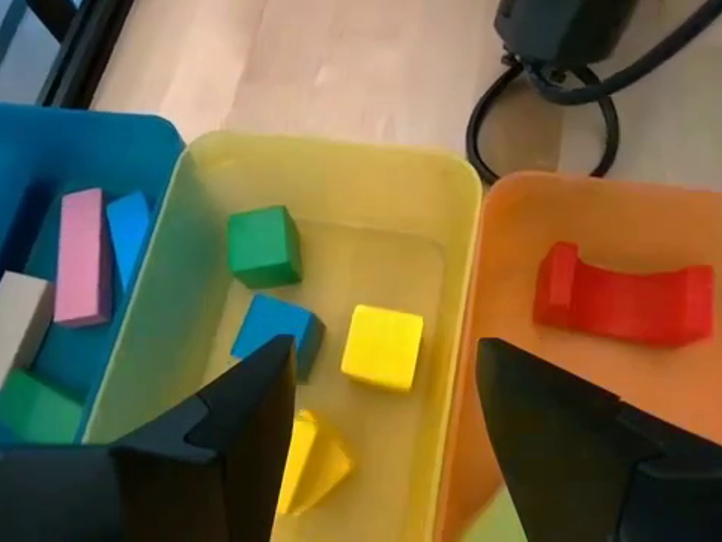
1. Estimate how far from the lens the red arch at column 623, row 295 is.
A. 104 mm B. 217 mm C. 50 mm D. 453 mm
B
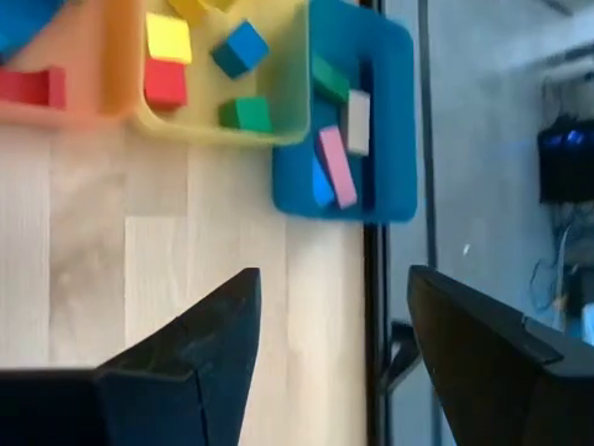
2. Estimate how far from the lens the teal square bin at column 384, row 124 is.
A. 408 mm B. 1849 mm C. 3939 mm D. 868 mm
A
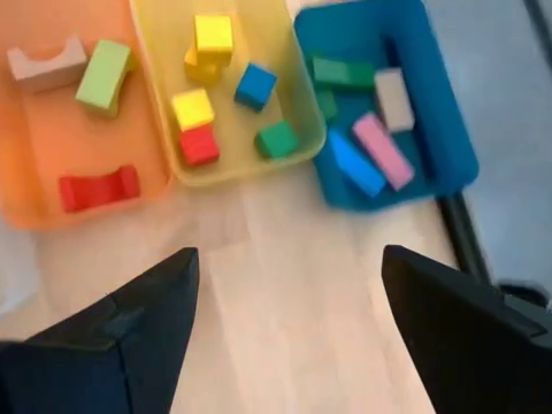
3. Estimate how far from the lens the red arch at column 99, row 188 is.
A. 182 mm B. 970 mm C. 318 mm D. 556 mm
C
